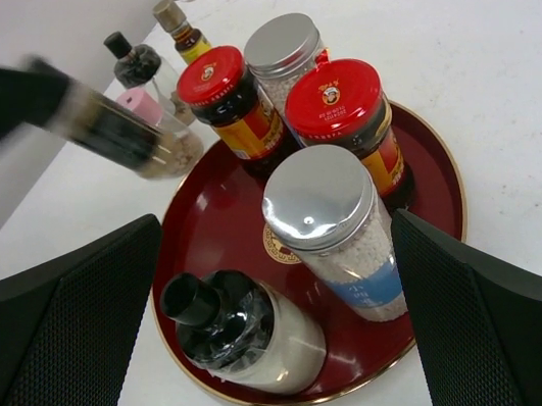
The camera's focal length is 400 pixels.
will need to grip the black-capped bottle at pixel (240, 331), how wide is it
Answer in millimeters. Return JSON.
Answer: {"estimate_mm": 57}
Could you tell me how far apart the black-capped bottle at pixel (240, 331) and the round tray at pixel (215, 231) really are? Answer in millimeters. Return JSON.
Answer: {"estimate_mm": 209}
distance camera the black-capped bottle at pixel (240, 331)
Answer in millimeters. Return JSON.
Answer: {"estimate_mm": 221}
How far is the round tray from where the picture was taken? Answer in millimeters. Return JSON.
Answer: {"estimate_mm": 423}
